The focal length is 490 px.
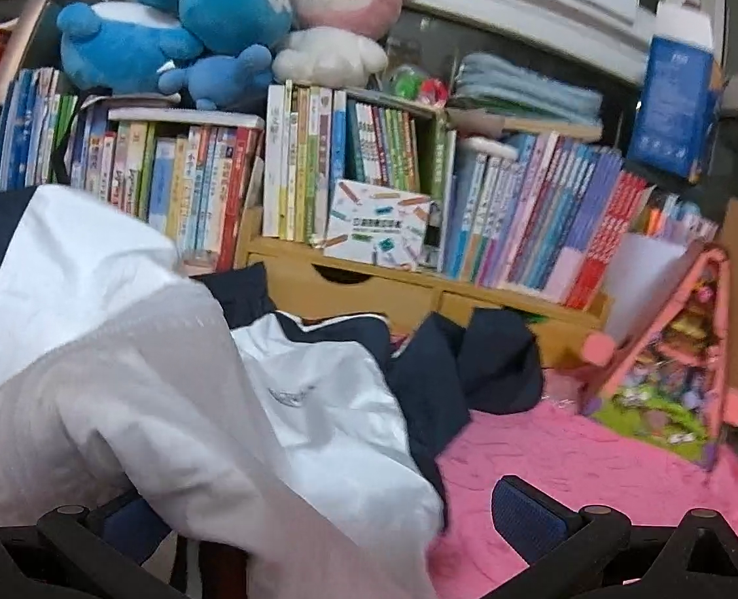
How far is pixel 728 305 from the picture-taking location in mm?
396

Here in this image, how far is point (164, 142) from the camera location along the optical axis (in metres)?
0.56

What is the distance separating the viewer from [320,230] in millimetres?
622

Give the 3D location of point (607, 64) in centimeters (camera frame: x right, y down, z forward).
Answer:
(39.3, -39.9, 67.6)

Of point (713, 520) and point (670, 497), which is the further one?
point (670, 497)

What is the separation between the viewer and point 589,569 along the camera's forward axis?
0.07 meters

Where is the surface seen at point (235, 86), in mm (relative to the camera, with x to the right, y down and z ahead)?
(-156, -265, 546)

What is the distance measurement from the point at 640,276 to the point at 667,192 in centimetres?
13.4

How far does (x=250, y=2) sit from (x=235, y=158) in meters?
0.20

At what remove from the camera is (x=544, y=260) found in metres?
0.62

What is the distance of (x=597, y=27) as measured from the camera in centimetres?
65.1

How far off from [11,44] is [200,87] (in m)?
0.28

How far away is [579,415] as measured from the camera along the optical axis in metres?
0.48

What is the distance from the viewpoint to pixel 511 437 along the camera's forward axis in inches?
16.47

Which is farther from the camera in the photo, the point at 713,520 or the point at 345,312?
the point at 345,312

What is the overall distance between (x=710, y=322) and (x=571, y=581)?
1.584 ft

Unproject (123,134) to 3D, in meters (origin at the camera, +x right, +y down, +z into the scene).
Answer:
(-0.298, -0.216, 0.534)

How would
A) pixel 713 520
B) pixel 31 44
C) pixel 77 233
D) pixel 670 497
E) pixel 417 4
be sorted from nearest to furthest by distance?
pixel 713 520 → pixel 77 233 → pixel 670 497 → pixel 31 44 → pixel 417 4

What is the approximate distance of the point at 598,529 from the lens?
0.08m

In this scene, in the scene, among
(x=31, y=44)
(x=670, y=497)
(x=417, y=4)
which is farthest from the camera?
(x=417, y=4)

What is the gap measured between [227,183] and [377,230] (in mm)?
190

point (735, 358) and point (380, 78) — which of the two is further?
point (380, 78)

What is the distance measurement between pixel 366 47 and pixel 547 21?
318mm
